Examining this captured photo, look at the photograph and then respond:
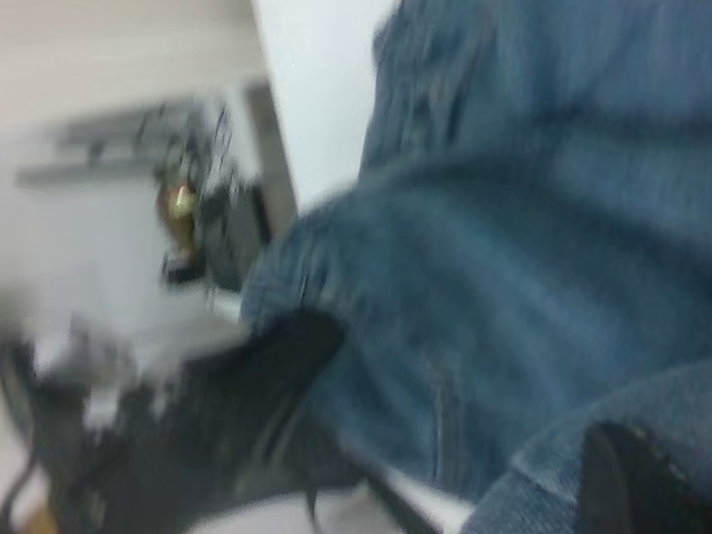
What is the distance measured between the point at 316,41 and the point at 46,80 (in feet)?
1.260

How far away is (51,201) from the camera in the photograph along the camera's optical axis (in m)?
3.058

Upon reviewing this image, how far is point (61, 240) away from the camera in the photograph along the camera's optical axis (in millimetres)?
3109

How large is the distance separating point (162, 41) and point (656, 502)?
100.3 centimetres

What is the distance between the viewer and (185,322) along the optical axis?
10.923ft

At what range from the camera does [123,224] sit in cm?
316.4

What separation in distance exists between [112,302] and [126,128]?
2.236 ft

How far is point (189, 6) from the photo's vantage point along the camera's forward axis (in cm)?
101.6

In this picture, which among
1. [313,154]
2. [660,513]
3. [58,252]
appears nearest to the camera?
[660,513]

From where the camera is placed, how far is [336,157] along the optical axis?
0.815 meters

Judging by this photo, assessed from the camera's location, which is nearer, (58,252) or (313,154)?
(313,154)

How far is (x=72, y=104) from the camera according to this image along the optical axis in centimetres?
99.6

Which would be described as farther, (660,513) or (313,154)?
(313,154)

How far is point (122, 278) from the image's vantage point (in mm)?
3212

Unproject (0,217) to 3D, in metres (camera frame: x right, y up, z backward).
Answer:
(-1.300, 0.181, -3.007)

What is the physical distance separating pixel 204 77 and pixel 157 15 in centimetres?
9.2

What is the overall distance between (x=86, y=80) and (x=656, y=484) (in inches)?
39.13

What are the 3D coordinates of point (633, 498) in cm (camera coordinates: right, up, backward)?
(3.3, -2.8, -10.0)

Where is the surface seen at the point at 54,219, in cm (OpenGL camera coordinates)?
(-113.1, 18.0, -308.1)

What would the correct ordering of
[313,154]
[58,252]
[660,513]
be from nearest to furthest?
[660,513], [313,154], [58,252]

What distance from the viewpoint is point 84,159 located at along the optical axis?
3060 millimetres

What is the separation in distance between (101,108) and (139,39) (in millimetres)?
96
